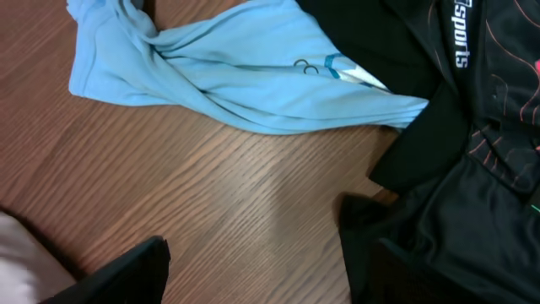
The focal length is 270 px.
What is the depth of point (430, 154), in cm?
24.9
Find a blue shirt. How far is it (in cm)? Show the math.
Position in the image: (245, 77)
Opposite edges: (72, 67), (361, 67)
Apparent size = 361 - 72 = 289 px
True size ~ 31.0 cm
Distance = focal length * true size / apparent size = 270 * 31.0 / 289 = 29.0 cm
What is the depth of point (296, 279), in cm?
28.2
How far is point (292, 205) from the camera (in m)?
0.285
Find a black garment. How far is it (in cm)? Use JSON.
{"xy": [456, 170], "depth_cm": 24.1}
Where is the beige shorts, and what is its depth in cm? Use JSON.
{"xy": [21, 262], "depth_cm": 30.5}
